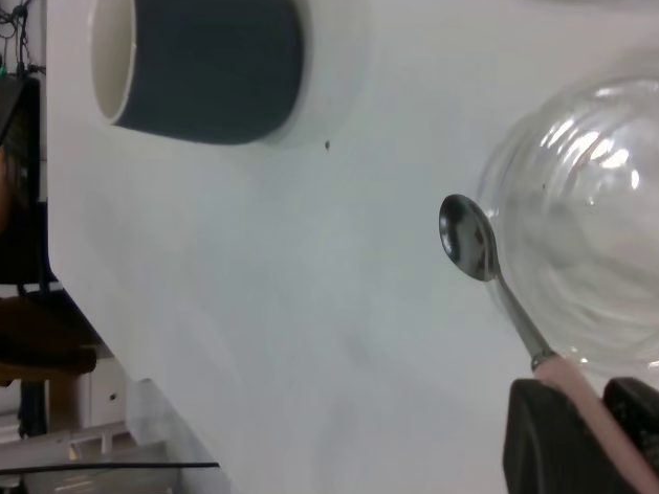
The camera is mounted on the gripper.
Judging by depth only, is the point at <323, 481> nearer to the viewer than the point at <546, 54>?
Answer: no
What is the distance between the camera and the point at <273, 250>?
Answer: approx. 36.7 centimetres
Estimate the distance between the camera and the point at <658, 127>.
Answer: approx. 18.1 centimetres
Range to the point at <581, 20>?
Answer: approx. 20.0 centimetres
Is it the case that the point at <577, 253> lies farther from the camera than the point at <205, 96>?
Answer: no
